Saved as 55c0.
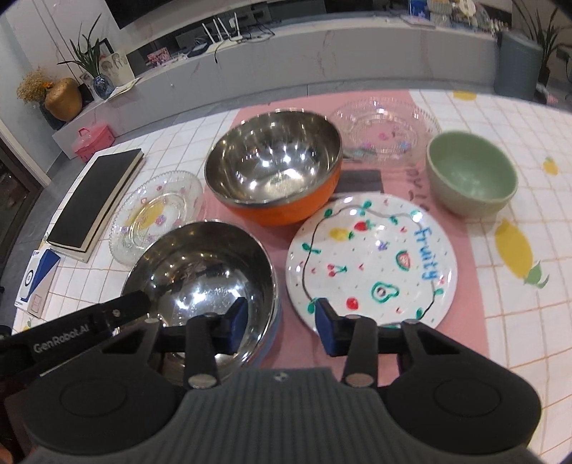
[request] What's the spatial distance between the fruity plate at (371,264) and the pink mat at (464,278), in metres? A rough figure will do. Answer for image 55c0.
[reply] 0.09 m
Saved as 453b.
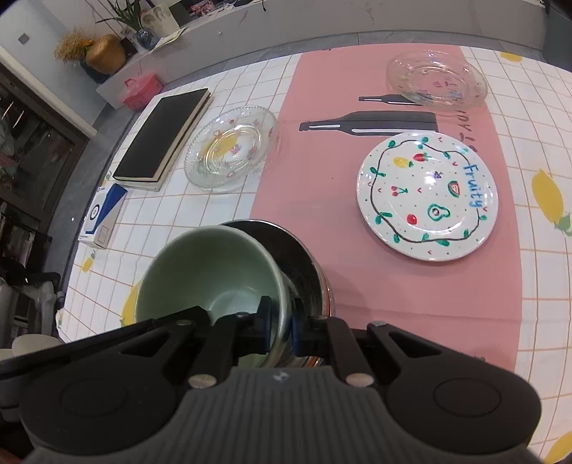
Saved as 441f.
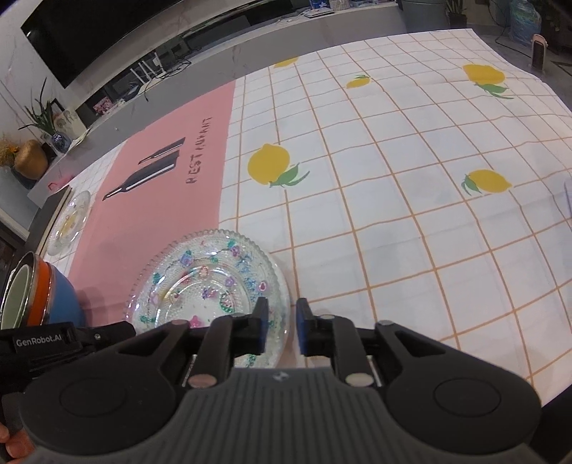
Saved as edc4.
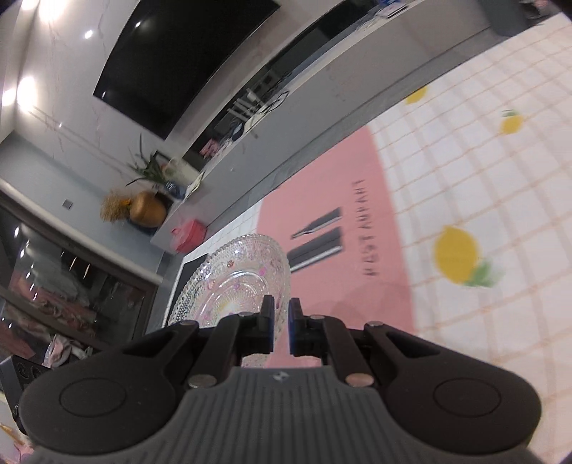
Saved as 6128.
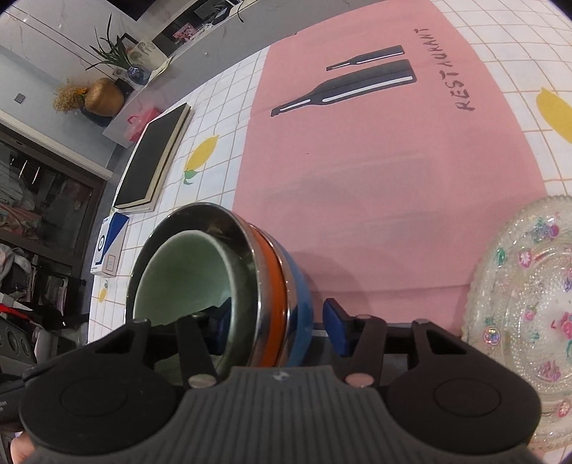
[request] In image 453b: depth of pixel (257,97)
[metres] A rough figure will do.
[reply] 0.38 m
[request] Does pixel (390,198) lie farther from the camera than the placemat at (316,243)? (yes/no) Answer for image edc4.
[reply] no
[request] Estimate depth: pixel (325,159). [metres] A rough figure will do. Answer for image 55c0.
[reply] 0.23 m
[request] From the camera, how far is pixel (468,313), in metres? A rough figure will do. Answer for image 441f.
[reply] 0.14 m
